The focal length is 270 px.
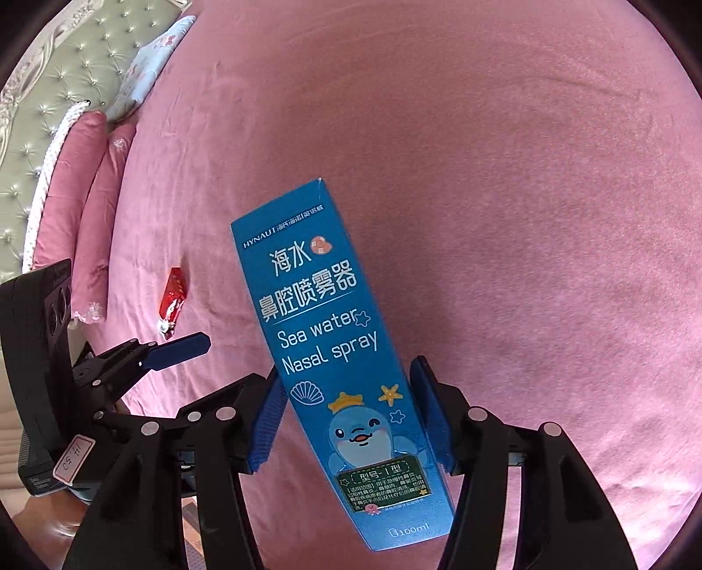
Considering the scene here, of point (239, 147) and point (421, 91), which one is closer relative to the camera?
point (421, 91)

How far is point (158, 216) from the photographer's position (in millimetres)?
345

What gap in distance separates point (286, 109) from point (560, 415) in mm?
323

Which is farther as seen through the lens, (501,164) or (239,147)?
(239,147)

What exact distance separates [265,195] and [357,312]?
0.166 meters

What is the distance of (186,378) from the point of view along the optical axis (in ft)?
0.970

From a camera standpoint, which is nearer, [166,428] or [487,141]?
[166,428]

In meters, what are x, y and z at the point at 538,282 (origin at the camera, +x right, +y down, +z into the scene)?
(0.103, -0.007, 0.122)

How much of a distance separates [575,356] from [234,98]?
0.421 m

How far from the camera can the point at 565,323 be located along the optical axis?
0.114 m

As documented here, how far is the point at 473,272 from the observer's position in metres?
0.140

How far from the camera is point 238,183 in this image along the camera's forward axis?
23.3 centimetres

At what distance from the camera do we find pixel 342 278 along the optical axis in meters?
0.103

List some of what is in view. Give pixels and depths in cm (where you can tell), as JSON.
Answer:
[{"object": "pink bed sheet", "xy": [527, 219], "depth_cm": 12.3}, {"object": "green tufted headboard", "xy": [53, 88]}, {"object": "tall blue nasal spray box", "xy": [325, 307], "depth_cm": 10.3}, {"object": "light blue pillow", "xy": [149, 66]}]

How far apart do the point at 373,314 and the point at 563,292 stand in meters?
0.110

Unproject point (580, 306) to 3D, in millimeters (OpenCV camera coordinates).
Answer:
(128, 6, 109)

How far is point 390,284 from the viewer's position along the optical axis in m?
0.164

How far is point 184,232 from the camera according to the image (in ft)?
0.951
